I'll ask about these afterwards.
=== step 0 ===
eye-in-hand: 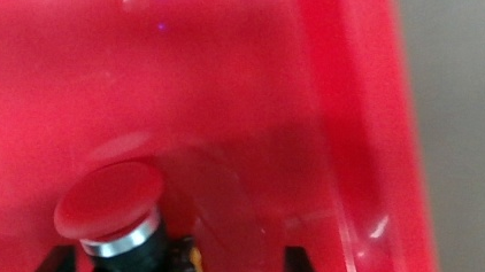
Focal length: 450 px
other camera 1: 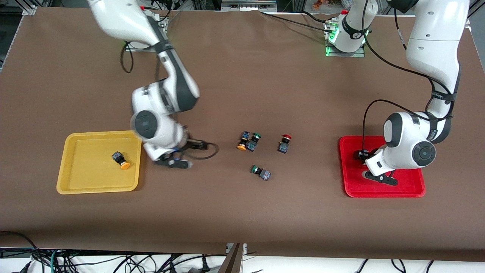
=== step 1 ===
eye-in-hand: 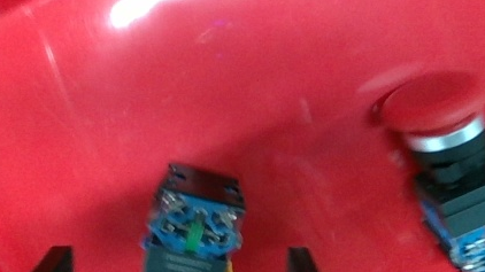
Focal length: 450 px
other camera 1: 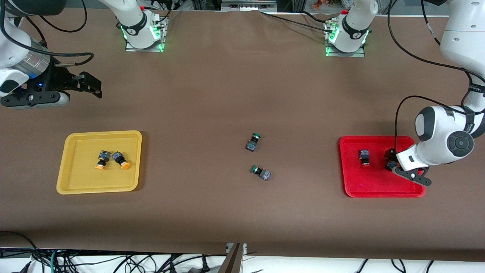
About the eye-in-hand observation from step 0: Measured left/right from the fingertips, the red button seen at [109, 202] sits 2.4cm left.
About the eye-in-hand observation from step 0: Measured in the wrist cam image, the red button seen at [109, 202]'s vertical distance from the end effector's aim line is 2.6cm up.
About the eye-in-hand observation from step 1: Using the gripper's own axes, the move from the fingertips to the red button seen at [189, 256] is 0.3cm right, 0.4cm up and 0.2cm back.
